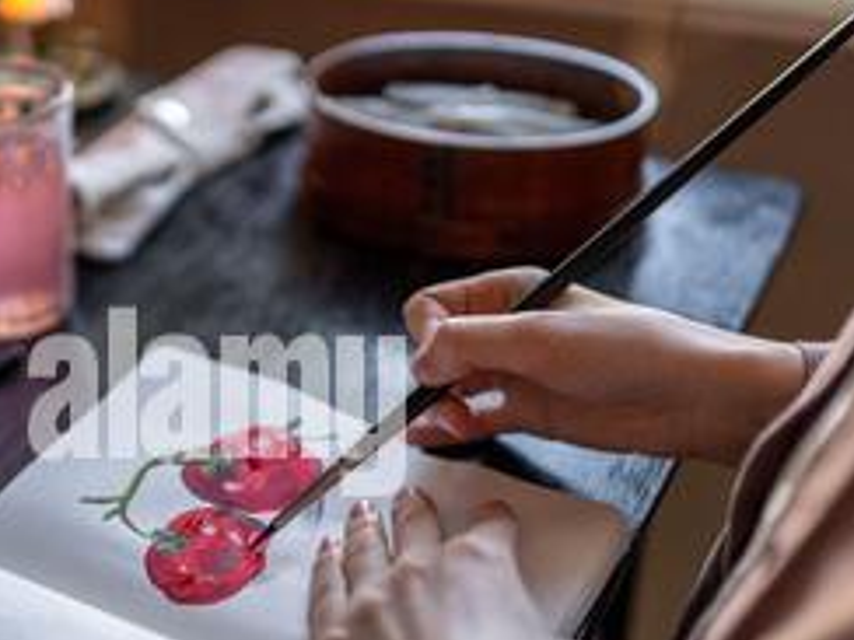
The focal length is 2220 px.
Query: How far away does the spot at pixel x=400, y=631 sit from the point where this was shot? Tell me briefly.
Result: Relative to the camera, the spot at pixel x=400, y=631 sits at a depth of 0.641 meters.
Query: How far away does the paintbrush at x=589, y=257 sit from the point where this was shot? Tell me briefly.
Result: Relative to the camera, the paintbrush at x=589, y=257 sits at a depth of 0.732 meters.
Query: How far away does the white cloth sit from the point where this was shot? Tell me briefly.
Result: Relative to the camera, the white cloth sits at a depth of 0.964 meters.
Query: How far away does the spot at pixel x=817, y=589 sit from the point where this was shot? Tell me briefly.
Result: Relative to the camera, the spot at pixel x=817, y=589 sits at a depth of 0.576 meters.
Query: How far away does the spot at pixel x=656, y=414 sit from the point where this was shot? Tell me briefly.
Result: Relative to the camera, the spot at pixel x=656, y=414 sits at a depth of 0.737 meters.
